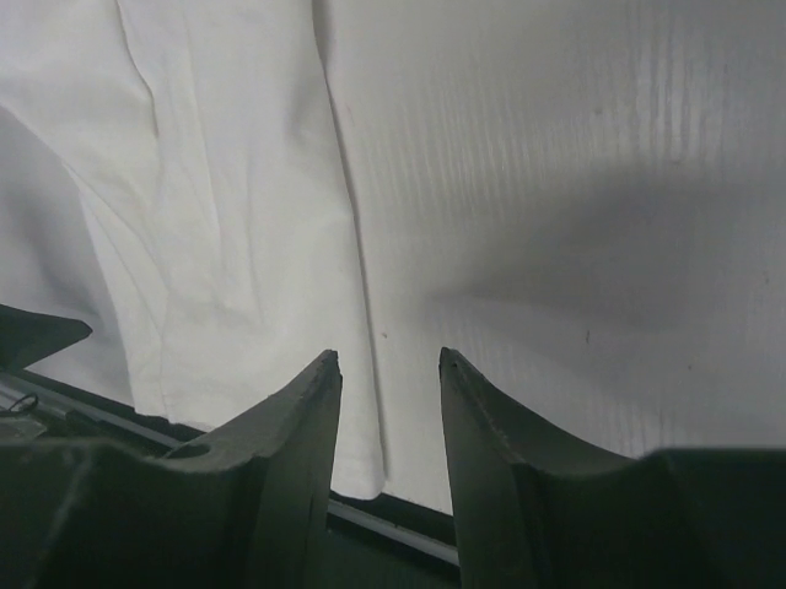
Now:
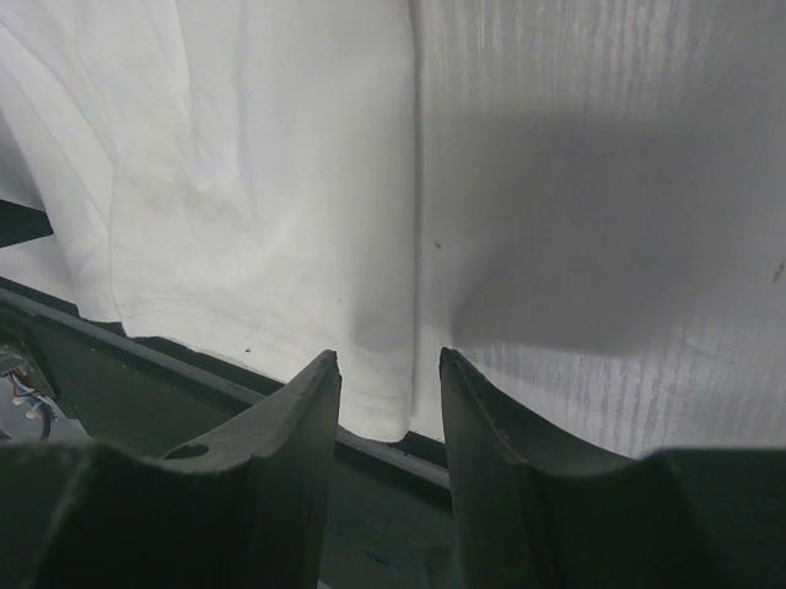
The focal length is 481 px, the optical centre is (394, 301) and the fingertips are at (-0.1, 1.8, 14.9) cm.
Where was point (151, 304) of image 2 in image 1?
[188, 395]
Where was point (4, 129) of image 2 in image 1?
[97, 271]
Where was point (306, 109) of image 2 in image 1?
[291, 246]
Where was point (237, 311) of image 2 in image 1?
[251, 396]
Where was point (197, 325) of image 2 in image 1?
[221, 410]
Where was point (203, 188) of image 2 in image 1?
[228, 304]
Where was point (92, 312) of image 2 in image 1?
[145, 407]
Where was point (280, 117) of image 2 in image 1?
[276, 252]
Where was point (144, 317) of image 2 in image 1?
[183, 405]
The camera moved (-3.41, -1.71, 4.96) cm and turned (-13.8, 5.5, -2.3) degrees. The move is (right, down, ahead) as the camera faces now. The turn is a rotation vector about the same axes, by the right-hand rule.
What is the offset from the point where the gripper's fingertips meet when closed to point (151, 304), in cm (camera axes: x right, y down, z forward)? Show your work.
Match in image 1: (188, 395)
Lens distortion: small
Without the rotation = (188, 395) rotated by (13.8, -5.5, 2.3) degrees = (133, 270)
Disparity in y = 270 - 304 = -34 px
Pixels from centre = 270 - 301 = -31 px
Depth = (focal length * move down - pixels from centre * move ahead) / disparity = (481 * (-1.71) - (-31) * 4.96) / (-34) = (-822.51 - (-153.76)) / (-34) = -668.75 / (-34) = 19.7 cm
Right of the camera = (x - centre x) * depth / focal length = (151 - 394) * 19.7 / 481 = -10.0 cm
Down from the camera = (y - centre y) * depth / focal length = (304 - 301) * 19.7 / 481 = 0.1 cm
From the fingertips = (right, down, depth) - fingertips = (-10.0, 0.1, 19.7) - (-0.1, 1.8, 14.9) = (-9.9, -1.7, 4.8) cm
Between the fingers? no
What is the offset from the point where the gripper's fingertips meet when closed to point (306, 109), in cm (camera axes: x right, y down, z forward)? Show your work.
Match in image 1: (291, 246)
Lens distortion: small
Without the rotation = (291, 246) rotated by (13.8, -5.5, 2.3) degrees = (238, 114)
Disparity in x = 238 - 306 = -68 px
Pixels from centre = 238 - 394 = -156 px
Depth = (focal length * move right - pixels from centre * move ahead) / disparity = (481 * (-3.41) - (-156) * 4.96) / (-68) = (-1640.21 - (-773.76)) / (-68) = -866.45 / (-68) = 12.7 cm
Right of the camera = (x - centre x) * depth / focal length = (306 - 394) * 12.7 / 481 = -2.3 cm
Down from the camera = (y - centre y) * depth / focal length = (109 - 301) * 12.7 / 481 = -5.1 cm
From the fingertips = (right, down, depth) - fingertips = (-2.3, -5.1, 12.7) - (-0.1, 1.8, 14.9) = (-2.2, -6.9, -2.2) cm
Between the fingers? no
